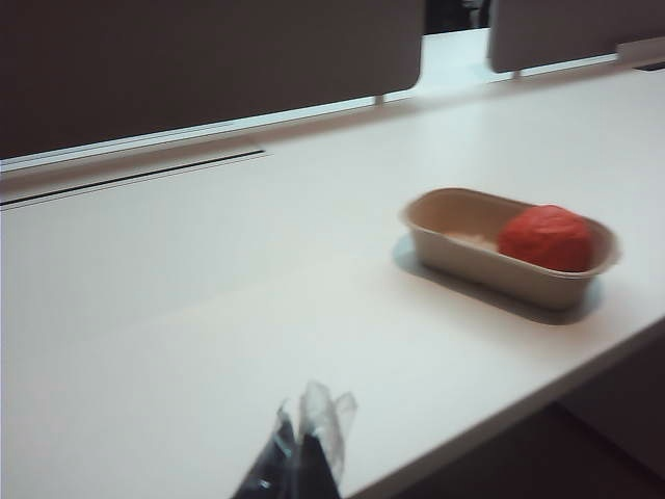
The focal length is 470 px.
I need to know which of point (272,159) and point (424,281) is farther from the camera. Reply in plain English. Point (272,159) is the farther one.
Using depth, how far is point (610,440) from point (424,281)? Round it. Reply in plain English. Approximately 98 cm.
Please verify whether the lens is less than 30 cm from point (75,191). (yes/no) No
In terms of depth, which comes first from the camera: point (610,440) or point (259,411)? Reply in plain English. Point (259,411), it seems.
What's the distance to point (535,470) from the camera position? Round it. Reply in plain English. That's 106 cm.
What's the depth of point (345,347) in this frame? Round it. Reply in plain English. 37 cm from the camera.
